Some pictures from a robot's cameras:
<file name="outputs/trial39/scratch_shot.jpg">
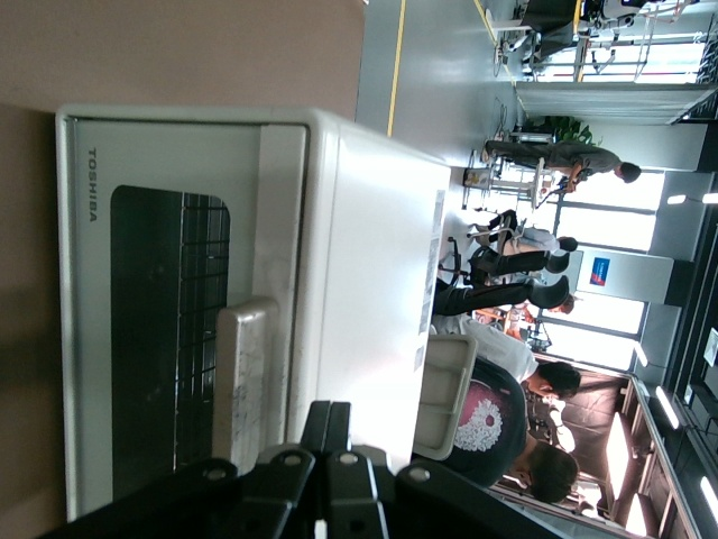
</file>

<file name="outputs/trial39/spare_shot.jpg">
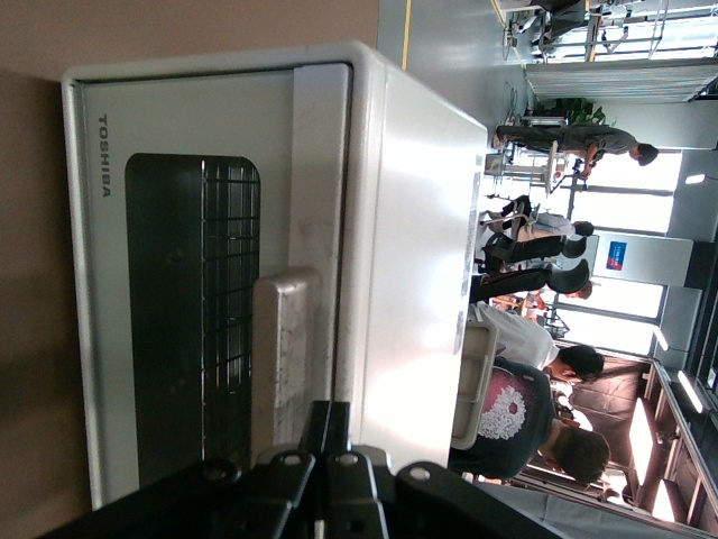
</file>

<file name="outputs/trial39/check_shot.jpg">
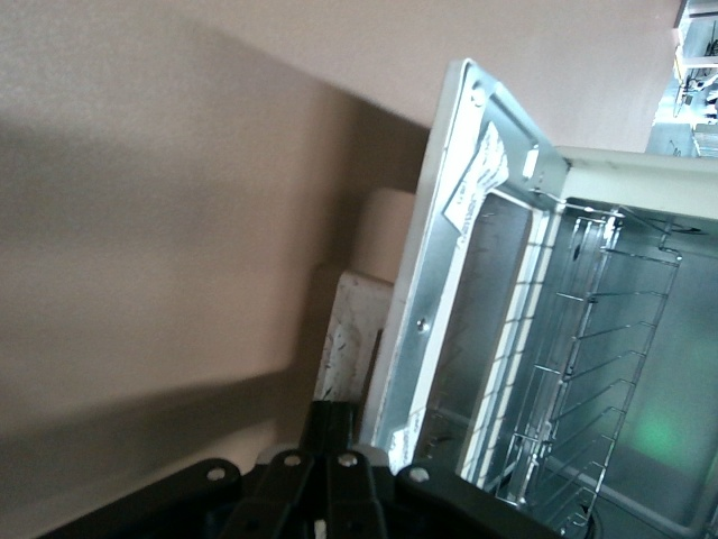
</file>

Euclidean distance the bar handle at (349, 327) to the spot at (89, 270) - 84 millimetres
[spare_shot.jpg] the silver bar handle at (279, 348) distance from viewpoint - 149 millimetres
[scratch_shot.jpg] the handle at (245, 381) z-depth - 178 millimetres
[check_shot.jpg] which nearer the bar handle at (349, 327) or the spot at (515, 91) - The bar handle at (349, 327)
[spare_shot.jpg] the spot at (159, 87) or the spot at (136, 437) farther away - The spot at (136, 437)
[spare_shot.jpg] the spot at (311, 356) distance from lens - 168 millimetres
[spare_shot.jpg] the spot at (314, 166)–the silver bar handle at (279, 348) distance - 68 millimetres
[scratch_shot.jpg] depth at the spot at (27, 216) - 265 millimetres
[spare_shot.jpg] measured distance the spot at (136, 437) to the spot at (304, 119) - 236 millimetres
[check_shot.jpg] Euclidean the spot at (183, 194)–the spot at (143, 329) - 44 millimetres
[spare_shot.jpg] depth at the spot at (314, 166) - 161 millimetres
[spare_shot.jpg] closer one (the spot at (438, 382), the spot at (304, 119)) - The spot at (304, 119)
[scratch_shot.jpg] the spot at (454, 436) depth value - 1367 millimetres
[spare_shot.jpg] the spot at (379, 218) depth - 171 millimetres
